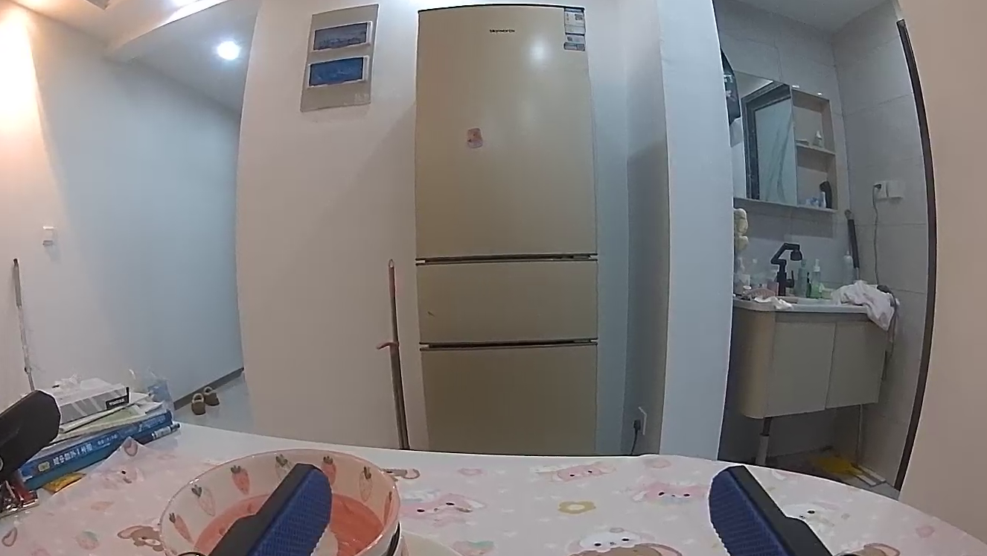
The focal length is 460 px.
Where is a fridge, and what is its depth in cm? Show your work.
Pixel: (506, 160)
Edges: (417, 231), (596, 229)
Apparent size = sqrt((596 - 417)**2 + (231 - 229)**2) = 179 px
True size ~ 49.7 cm
Distance from the camera = focal length * true size / apparent size = 460 * 49.7 / 179 = 127.7 cm
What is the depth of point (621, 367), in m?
1.820
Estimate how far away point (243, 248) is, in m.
1.650
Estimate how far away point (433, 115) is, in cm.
117.4
